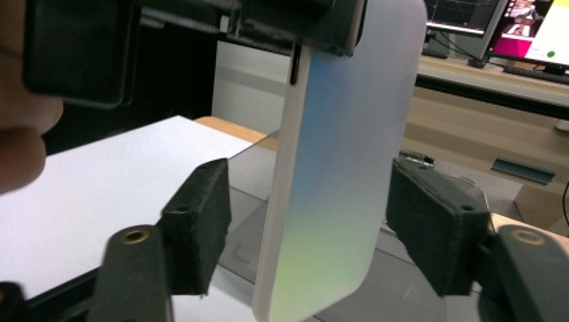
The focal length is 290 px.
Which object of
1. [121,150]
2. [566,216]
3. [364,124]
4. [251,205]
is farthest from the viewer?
[566,216]

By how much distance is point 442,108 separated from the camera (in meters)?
1.29

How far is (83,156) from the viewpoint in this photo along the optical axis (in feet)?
1.38

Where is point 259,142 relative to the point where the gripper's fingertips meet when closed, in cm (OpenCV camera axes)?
(-3.5, -2.6, 20.3)

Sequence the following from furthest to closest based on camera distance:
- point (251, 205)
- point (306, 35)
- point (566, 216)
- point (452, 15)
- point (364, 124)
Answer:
point (452, 15) > point (566, 216) > point (251, 205) > point (364, 124) > point (306, 35)

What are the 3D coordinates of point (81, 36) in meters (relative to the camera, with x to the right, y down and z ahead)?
(-0.043, -0.026, 0.062)

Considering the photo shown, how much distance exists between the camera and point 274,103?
1620 millimetres

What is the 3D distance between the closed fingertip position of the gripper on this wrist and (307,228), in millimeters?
21

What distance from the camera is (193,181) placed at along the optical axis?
98 millimetres

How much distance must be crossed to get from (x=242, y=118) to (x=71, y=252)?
1.51m

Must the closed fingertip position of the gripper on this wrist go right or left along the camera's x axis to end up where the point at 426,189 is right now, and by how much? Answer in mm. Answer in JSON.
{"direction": "right", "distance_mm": 38}

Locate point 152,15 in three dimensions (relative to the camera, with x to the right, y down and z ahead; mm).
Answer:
(-38, -42, 83)

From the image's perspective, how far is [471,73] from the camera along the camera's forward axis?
3.895ft

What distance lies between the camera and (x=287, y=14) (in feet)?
0.22

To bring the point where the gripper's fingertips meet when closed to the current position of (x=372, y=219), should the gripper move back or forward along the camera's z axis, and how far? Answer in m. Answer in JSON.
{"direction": "forward", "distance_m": 0.033}

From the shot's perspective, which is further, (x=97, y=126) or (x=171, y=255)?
(x=97, y=126)

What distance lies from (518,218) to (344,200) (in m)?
2.02

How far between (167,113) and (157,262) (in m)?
1.62

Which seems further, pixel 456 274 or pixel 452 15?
pixel 452 15

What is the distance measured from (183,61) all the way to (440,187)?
1.52m

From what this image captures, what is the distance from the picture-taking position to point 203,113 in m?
1.61

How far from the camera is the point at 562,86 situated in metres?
1.12

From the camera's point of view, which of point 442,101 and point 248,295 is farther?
point 442,101

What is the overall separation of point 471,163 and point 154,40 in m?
1.57

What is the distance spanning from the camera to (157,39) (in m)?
1.35

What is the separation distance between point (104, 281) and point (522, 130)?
1.53m

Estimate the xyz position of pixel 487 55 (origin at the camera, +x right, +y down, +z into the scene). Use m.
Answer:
(1.004, -0.518, 1.423)
